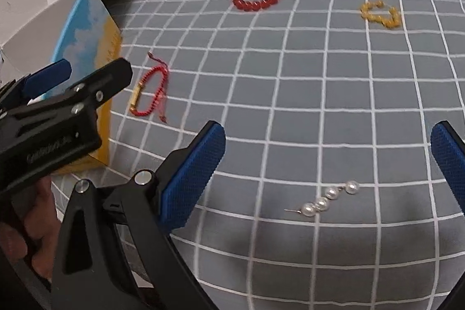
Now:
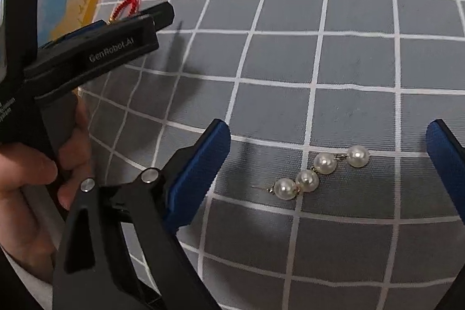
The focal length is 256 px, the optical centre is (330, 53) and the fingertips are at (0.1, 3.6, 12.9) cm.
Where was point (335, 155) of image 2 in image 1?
[338, 187]
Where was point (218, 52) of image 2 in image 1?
[248, 122]
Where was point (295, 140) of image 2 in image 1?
[311, 180]
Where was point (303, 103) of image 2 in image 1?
[313, 156]
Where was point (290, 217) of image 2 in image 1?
[312, 226]
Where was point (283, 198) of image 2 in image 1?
[307, 215]
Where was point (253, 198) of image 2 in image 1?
[286, 217]
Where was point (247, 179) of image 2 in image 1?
[281, 205]
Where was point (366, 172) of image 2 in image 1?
[357, 197]
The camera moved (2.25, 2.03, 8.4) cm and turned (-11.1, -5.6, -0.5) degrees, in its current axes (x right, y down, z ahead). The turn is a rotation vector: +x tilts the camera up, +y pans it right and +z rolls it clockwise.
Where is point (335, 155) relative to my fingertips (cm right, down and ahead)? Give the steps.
In image 1: (338, 187)
Lens distortion: noticeable, but triangulation still works here
Corrected for the turn = (338, 187) rotated by (11.1, 5.6, 0.5) degrees = (361, 130)
Disparity in x = 361 − 335 = 26 px
Pixels from centre = 361 − 330 = 31 px
Depth = (focal length × move right − pixels from centre × move ahead) ÷ disparity = (256 × 2.25 − 31 × 8.4) ÷ 26 = (576 − 260.4) ÷ 26 = 315.6 ÷ 26 = 12.1 cm
Right of the camera ≈ 0.2 cm
Down from the camera ≈ 5.2 cm
From the fingertips = (right, down, depth) − fingertips = (0.2, 5.2, 12.1) − (0.1, 3.6, 12.9) = (0.1, 1.6, -0.8) cm
Would closing now pinch that exact spot? maybe
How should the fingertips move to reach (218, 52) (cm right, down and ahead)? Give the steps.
In image 1: (248, 122)
Lens distortion: small
Corrected for the turn = (248, 122) rotated by (11.1, 5.6, 0.5) degrees = (277, 69)
Disparity in x = 277 − 218 = 59 px
Pixels from centre = 277 − 330 = -53 px
Depth = (focal length × move right − pixels from centre × move ahead) ÷ disparity = (256 × 2.25 − (-53) × 8.4) ÷ 59 = (576 − (-445.2)) ÷ 59 = 1021.2 ÷ 59 = 17.3 cm
Right of the camera ≈ -8.2 cm
Down from the camera ≈ 0.0 cm
From the fingertips = (right, down, depth) − fingertips = (-8.2, 0.0, 17.3) − (0.1, 3.6, 12.9) = (-8.3, -3.6, 4.4) cm
Would closing now pinch that exact spot? no
